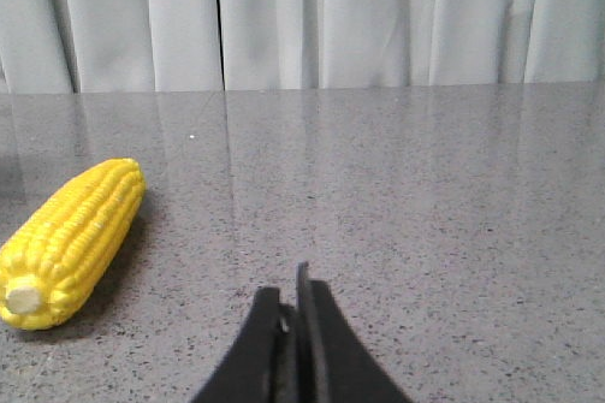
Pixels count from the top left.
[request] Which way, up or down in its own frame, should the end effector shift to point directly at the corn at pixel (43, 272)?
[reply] down
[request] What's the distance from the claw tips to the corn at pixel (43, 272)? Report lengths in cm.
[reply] 19.5
